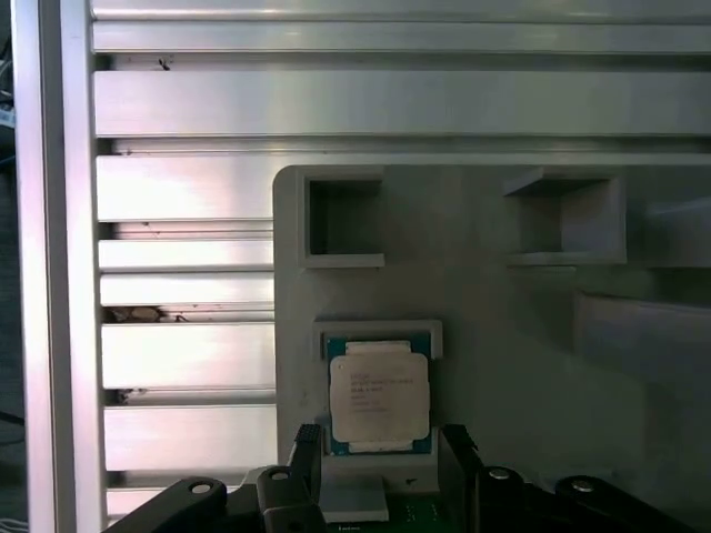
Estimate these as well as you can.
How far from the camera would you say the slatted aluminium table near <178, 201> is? Roughly 208 millimeters
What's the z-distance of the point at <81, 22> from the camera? Roughly 203 millimeters
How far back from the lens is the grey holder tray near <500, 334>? Roughly 207 millimeters
